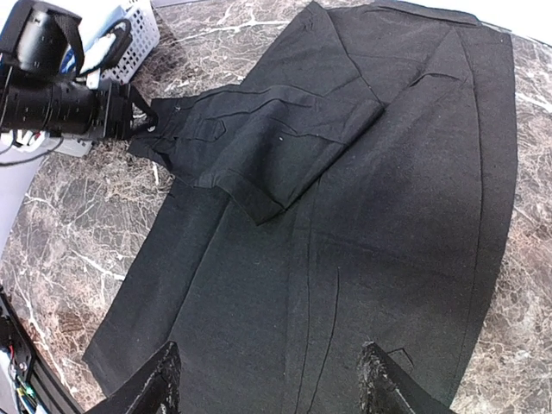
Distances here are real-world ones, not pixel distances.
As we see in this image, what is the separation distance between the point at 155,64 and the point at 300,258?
1.380ft

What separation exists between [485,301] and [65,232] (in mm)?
532

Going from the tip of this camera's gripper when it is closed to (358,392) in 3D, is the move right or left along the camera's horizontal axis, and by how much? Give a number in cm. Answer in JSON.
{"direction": "right", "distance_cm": 7.3}

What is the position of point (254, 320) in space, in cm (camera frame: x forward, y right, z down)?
(25.1, -1.3, 10.1)

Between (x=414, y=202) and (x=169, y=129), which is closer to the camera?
(x=414, y=202)

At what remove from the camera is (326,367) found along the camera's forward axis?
21.7cm

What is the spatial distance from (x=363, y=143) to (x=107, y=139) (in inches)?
10.36

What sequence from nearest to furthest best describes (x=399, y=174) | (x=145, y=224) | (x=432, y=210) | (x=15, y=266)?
(x=432, y=210) → (x=399, y=174) → (x=145, y=224) → (x=15, y=266)

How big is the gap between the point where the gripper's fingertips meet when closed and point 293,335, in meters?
0.154

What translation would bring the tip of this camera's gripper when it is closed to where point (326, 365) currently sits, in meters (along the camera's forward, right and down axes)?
(0.124, 0.048, 0.078)

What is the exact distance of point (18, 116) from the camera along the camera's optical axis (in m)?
0.190

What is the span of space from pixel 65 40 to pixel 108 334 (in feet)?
1.026

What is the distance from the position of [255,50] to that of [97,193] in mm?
308

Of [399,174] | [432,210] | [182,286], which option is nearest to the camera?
[432,210]

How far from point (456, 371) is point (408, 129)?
0.744 ft

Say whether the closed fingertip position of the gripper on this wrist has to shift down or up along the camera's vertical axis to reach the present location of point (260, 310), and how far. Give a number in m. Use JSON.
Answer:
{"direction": "down", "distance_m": 0.039}

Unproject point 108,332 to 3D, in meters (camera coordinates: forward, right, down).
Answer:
(0.290, -0.187, 0.146)

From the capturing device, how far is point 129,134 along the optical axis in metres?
0.304

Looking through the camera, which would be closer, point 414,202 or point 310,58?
point 414,202

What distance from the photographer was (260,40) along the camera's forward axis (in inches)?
15.28

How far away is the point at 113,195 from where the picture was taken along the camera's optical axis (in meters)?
0.368

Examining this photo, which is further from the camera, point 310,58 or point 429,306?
point 310,58

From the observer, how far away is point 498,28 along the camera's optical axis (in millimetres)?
285

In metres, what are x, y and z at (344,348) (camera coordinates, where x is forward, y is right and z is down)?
(0.218, 0.062, 0.116)

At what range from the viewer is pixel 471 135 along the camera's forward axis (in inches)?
9.54

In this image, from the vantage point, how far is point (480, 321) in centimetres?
18.9

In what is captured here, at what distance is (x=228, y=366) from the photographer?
242 mm
